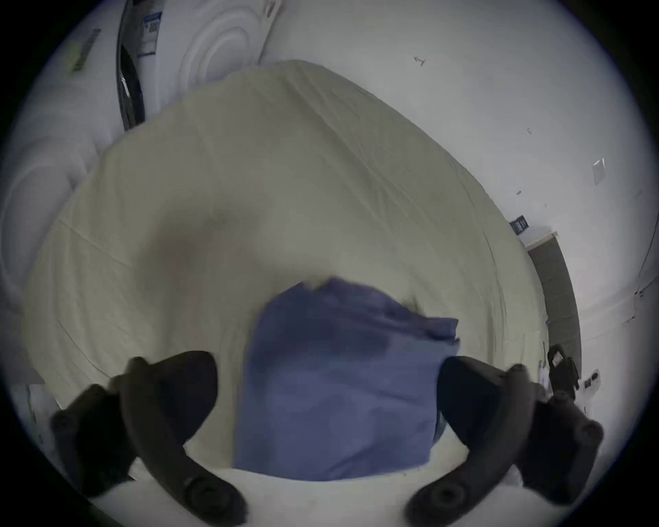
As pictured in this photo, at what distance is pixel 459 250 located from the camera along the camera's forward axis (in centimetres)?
33.5

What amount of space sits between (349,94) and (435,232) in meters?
0.518

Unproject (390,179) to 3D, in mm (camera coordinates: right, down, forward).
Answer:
(107, -150, 312)

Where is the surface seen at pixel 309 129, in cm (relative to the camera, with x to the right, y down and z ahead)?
(-3.5, -22.6, 27.4)

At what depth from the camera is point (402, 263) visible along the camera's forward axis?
0.243 metres

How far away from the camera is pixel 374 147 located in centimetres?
33.9

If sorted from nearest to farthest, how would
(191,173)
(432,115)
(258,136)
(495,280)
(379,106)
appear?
1. (191,173)
2. (258,136)
3. (495,280)
4. (379,106)
5. (432,115)

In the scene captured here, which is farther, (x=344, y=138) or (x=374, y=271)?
(x=344, y=138)

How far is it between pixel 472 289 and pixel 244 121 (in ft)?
1.608

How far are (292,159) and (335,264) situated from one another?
0.153m

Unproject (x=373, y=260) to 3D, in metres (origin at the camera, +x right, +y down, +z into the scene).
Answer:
(0.051, -0.005, 0.224)

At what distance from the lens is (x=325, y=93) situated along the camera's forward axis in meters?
0.381

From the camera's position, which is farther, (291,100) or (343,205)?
(291,100)

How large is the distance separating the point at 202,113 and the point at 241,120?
71 millimetres

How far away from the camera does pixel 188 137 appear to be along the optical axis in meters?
0.176

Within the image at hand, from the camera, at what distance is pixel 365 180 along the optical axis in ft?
0.905

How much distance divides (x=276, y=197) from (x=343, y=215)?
0.082 metres

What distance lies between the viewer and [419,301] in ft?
0.770

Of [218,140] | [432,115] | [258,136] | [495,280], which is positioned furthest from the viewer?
[432,115]

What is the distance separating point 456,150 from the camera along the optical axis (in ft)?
2.480

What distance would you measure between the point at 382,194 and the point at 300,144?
146mm

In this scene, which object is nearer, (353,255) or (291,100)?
(353,255)

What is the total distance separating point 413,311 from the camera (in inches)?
8.75
